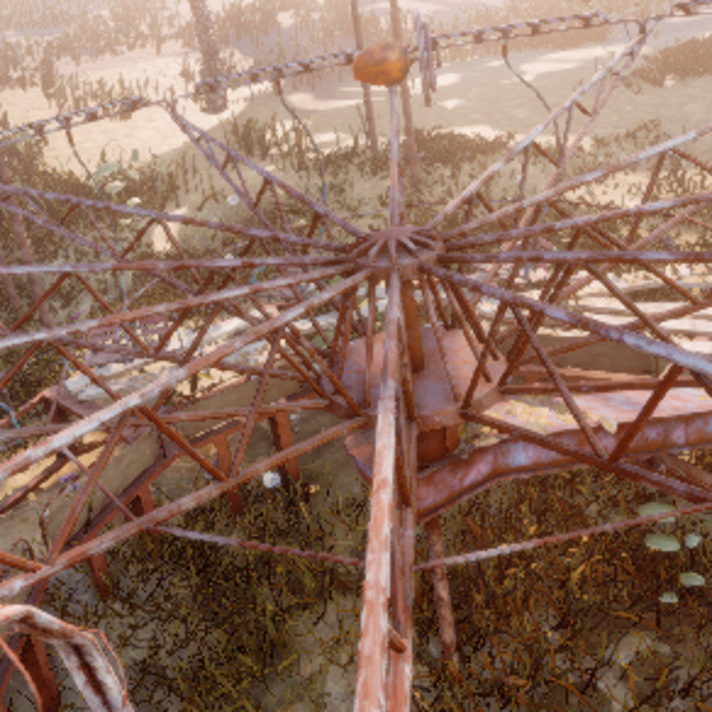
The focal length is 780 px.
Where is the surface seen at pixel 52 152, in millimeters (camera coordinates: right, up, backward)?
(-9622, 6442, -22950)

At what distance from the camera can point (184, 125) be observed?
8.16 metres

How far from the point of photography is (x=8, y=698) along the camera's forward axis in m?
6.73

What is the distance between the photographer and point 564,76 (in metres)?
23.2

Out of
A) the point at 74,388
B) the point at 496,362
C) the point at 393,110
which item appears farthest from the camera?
the point at 74,388

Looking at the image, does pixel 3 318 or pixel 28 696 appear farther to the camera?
pixel 3 318

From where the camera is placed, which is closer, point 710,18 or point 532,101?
point 532,101

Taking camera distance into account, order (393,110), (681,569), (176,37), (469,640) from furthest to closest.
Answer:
1. (176,37)
2. (393,110)
3. (681,569)
4. (469,640)

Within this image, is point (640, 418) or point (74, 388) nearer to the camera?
point (640, 418)

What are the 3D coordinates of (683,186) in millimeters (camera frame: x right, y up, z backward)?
(5424, 2962, -13805)

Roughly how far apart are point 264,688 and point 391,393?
4.45 metres

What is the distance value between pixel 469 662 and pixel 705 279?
5754 mm

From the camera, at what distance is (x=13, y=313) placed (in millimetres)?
13865

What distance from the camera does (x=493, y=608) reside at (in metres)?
6.55

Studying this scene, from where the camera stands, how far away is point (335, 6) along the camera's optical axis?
118 ft

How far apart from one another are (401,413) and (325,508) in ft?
17.3

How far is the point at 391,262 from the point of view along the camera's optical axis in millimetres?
4367

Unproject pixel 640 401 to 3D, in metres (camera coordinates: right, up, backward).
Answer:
(2.12, -0.29, -6.46)

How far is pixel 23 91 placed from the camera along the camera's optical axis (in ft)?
93.5

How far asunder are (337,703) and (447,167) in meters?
11.5

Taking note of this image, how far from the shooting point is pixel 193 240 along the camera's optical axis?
16.2 m

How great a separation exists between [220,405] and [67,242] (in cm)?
888

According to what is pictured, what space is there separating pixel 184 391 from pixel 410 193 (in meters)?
5.85
